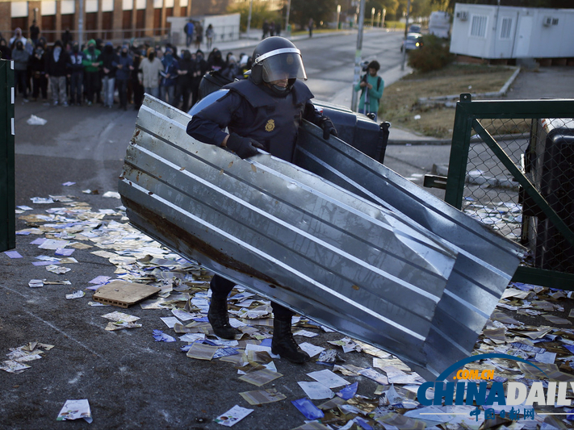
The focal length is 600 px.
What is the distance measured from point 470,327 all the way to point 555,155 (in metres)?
2.13

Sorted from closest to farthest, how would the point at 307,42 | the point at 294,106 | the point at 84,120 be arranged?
the point at 294,106 < the point at 84,120 < the point at 307,42

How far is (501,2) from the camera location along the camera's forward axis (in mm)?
30770

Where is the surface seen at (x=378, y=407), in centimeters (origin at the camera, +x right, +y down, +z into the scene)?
(54, 114, 353)

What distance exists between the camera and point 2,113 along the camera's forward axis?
13.3 ft

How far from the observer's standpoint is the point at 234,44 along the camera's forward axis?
39.9 metres

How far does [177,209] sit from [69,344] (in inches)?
45.5

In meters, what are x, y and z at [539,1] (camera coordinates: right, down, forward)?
(12.61, -10.68, 29.97)

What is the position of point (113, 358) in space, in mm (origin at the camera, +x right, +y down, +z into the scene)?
(-1125, 931, 3839)

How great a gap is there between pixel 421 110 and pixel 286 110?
45.9 feet

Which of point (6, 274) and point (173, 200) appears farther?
point (6, 274)

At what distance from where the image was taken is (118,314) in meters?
4.50

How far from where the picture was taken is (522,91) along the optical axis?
19.5 m

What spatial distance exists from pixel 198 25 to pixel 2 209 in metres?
36.4

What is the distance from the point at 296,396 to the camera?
11.8 ft

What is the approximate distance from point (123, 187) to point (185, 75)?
11.6 m

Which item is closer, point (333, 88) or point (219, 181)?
point (219, 181)

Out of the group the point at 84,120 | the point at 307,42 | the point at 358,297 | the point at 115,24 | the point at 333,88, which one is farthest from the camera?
the point at 307,42

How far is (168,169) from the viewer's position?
13.7 feet

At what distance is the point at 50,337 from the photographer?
159 inches

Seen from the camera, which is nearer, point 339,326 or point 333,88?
point 339,326

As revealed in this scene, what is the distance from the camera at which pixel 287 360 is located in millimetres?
4036

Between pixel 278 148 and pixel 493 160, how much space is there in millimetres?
6279
